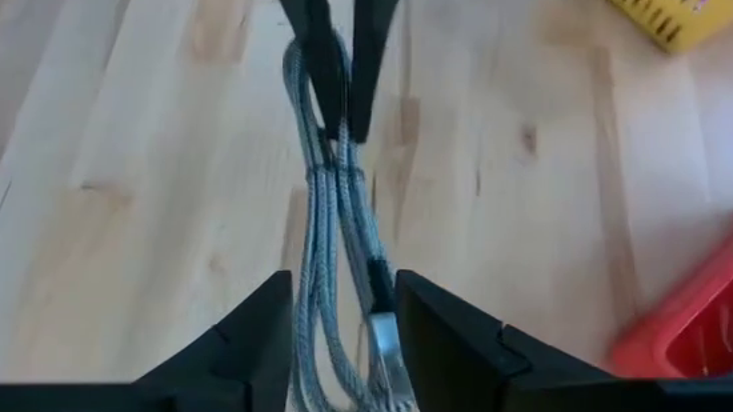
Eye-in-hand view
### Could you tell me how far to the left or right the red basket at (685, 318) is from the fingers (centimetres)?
Right: 11.7 cm.

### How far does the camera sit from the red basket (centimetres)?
14.6 cm.

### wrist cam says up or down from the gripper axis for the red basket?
Down.

